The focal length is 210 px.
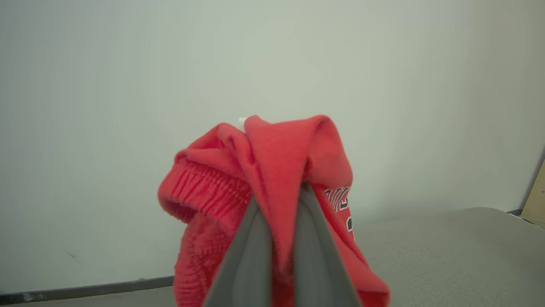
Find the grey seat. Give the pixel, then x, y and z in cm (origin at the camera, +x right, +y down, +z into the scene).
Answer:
(447, 247), at (46.2, 21.2, 54.1)

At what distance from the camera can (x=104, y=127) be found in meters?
0.591

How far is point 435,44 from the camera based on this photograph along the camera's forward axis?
66.9cm

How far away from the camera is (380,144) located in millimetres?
755

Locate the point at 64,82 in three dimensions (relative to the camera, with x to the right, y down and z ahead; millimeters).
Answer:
(-562, -229, 536)

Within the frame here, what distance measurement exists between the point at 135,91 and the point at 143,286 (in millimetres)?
720

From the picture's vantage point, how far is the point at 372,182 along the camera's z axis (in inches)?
31.47

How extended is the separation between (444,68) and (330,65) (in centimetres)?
42.1

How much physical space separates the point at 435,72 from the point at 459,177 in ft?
1.586

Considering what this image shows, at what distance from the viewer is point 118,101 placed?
576 millimetres

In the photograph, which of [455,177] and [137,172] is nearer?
[137,172]

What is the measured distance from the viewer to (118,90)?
22.33 inches

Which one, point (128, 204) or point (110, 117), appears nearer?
point (110, 117)

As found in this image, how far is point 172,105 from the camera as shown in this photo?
605 mm

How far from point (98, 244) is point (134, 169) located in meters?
0.321

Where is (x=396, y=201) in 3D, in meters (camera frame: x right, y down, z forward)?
(0.499, 0.136, 0.850)

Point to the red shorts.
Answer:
(264,162)

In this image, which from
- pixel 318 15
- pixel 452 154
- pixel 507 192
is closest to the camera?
pixel 318 15

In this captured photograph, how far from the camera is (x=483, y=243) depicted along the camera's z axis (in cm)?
55.1
